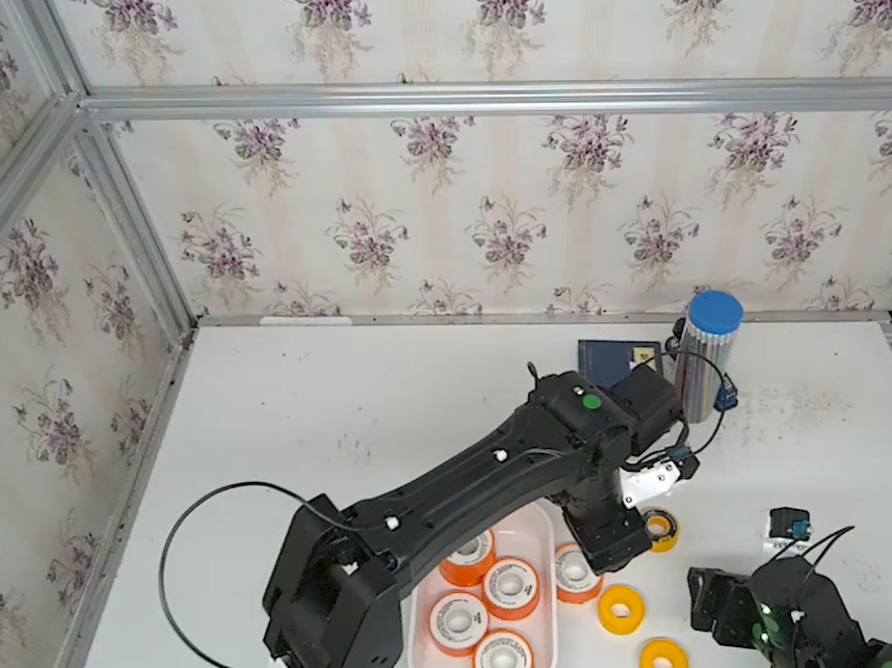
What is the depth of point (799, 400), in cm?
113.4
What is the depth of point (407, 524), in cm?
51.7
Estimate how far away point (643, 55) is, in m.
0.96
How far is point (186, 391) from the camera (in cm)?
114.6
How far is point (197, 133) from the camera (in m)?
1.02
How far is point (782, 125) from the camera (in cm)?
103.9
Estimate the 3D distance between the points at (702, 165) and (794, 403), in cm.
37.4
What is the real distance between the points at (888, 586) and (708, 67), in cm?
69.3
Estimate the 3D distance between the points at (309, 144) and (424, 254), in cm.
23.2
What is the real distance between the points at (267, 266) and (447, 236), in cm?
29.3
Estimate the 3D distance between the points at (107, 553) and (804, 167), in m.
1.10
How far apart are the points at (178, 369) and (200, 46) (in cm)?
51.3
